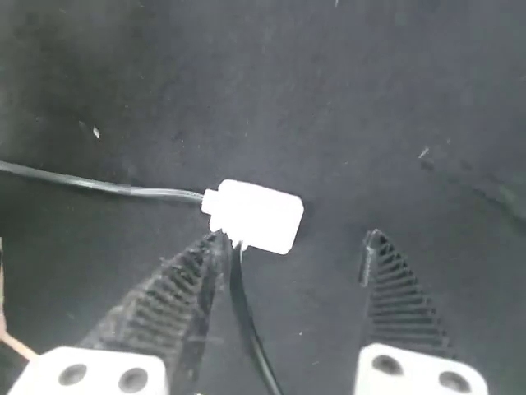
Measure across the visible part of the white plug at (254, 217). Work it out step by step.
Real span ~ 5.7 cm
Edges: (202, 203), (297, 229)
Span in the image = sqrt((297 - 202)**2 + (229 - 203)**2) = 98 px
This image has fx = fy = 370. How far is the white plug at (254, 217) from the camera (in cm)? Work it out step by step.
Distance = focal length * real span / span in the image = 370 * 5.7 / 98 = 21.5 cm
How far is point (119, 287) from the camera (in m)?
0.235
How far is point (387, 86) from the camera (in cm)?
21.2
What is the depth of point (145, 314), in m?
0.088
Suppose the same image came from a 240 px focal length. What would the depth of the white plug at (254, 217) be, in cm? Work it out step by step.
Distance = focal length * real span / span in the image = 240 * 5.7 / 98 = 14.0 cm
